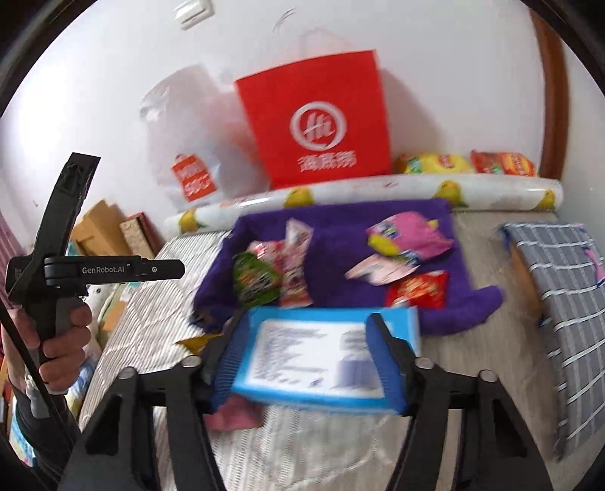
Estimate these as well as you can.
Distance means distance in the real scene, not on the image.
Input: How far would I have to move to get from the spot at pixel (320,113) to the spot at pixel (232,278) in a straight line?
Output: 28.7cm
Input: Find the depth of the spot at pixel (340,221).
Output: 37.0cm
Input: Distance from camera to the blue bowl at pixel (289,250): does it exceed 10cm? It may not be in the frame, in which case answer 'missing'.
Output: missing
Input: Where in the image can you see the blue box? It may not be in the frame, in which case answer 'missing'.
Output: (321,355)
